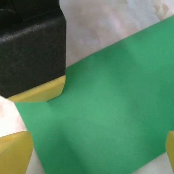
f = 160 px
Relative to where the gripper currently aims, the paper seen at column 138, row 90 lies 3.5 centimeters right and 0.3 centimeters up.
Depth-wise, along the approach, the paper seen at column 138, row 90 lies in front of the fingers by 5.4 centimeters.
